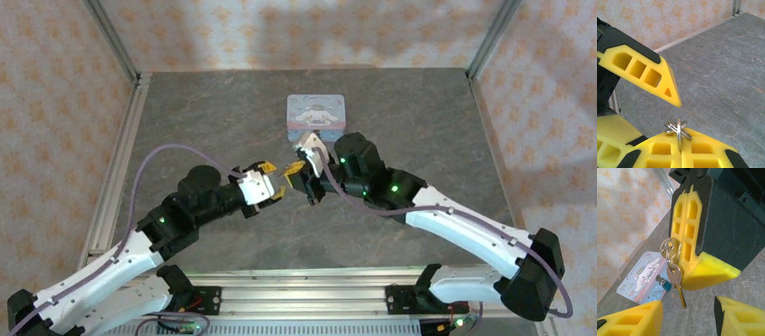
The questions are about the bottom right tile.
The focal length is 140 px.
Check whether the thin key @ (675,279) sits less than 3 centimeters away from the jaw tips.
yes
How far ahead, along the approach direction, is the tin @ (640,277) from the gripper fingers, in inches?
11.1 inches
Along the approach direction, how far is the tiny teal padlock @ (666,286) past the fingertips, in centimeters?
27.5 centimeters
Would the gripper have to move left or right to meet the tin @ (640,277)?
left
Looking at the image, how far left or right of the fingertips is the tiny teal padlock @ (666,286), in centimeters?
6.7 centimeters left
